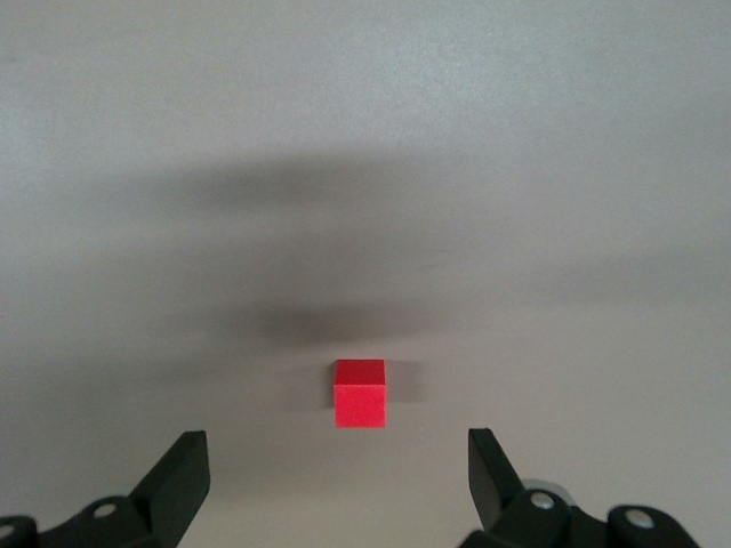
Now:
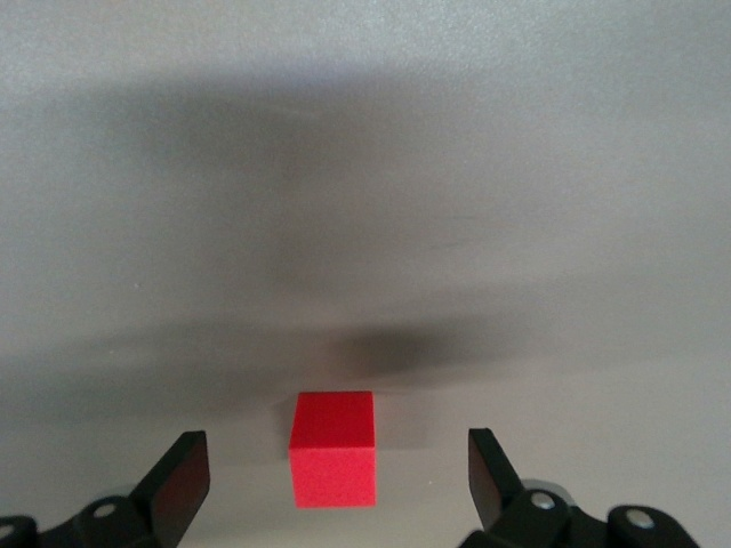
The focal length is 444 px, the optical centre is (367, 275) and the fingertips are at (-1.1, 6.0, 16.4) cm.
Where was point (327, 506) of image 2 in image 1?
[355, 427]
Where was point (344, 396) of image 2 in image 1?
[364, 362]
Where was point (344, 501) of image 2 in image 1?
[365, 424]
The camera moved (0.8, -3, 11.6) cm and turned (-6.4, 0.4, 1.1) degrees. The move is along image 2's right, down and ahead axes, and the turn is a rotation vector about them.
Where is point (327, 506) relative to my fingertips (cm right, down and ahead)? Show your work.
Match in image 1: (355, 427)
Lens distortion: small
Corrected for the turn = (355, 427) rotated by (6.4, -0.4, -1.1) degrees = (355, 374)
Parallax in y = 374 - 506 = -132 px
Pixels from centre = 374 - 275 = 99 px
Depth = (focal length * move down - pixels from centre * move ahead) / parallax = (444 * (-3) - 99 * 11.6) / (-132) = (-1332 - 1148.4) / (-132) = -2480.4 / (-132) = 18.8 cm
Right of the camera = (x - centre x) * depth / focal length = (327 - 367) * 18.8 / 444 = -1.7 cm
Down from the camera = (y - centre y) * depth / focal length = (506 - 275) * 18.8 / 444 = 9.8 cm
Offset = (right, down, depth) - fingertips = (-1.7, 9.8, 18.8) - (-1.1, 6.0, 16.4) = (-0.6, 3.8, 2.4) cm
Would closing now pinch that exact spot? no
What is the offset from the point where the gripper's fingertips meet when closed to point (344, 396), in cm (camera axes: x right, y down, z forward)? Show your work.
Match in image 1: (364, 362)
Lens distortion: small
Corrected for the turn = (364, 362) rotated by (6.4, -0.4, -1.1) degrees = (362, 311)
Parallax in y = 311 - 396 = -85 px
Pixels from centre = 311 - 275 = 36 px
Depth = (focal length * move down - pixels from centre * move ahead) / parallax = (444 * (-3) - 36 * 11.6) / (-85) = (-1332 - 417.6) / (-85) = -1749.6 / (-85) = 20.6 cm
Right of the camera = (x - centre x) * depth / focal length = (344 - 367) * 20.6 / 444 = -1.1 cm
Down from the camera = (y - centre y) * depth / focal length = (396 - 275) * 20.6 / 444 = 5.6 cm
Offset = (right, down, depth) - fingertips = (-1.1, 5.6, 20.6) - (-1.1, 6.0, 16.4) = (0.0, -0.4, 4.2) cm
Would closing now pinch that exact spot? no
